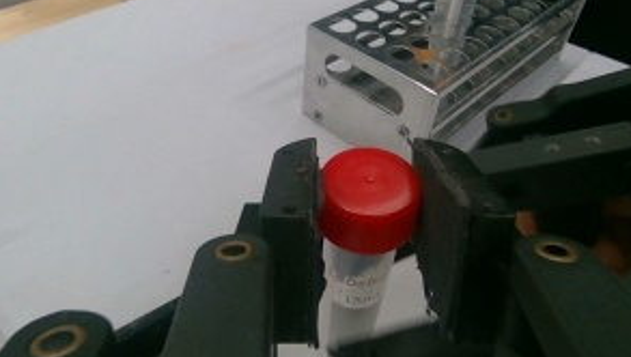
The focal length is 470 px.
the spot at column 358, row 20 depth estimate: 12.3 inches.
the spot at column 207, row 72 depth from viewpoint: 15.2 inches.
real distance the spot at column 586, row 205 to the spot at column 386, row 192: 3.3 inches.
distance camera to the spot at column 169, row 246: 10.4 inches.
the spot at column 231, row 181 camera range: 11.9 inches.
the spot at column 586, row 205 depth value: 5.7 inches.
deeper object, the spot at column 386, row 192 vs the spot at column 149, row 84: The spot at column 149, row 84.
